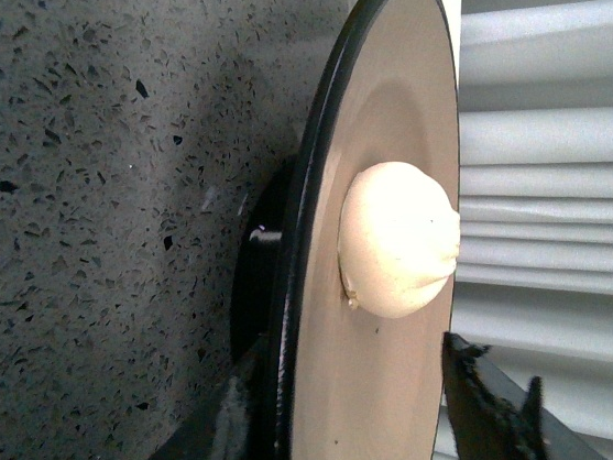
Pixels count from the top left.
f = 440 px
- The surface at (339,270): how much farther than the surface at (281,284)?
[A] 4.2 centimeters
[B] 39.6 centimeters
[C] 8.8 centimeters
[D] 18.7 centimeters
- C
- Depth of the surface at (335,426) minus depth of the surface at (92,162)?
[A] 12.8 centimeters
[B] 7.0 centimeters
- B
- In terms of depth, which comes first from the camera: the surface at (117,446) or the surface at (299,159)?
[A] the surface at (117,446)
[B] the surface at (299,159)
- B
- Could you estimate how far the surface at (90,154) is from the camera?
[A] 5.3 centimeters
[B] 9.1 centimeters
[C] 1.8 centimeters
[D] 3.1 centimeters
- B
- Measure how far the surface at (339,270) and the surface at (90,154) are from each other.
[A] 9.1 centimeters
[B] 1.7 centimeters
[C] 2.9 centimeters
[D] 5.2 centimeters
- A
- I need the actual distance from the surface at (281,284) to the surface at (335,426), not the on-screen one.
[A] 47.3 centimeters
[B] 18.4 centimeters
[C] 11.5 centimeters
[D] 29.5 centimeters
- C
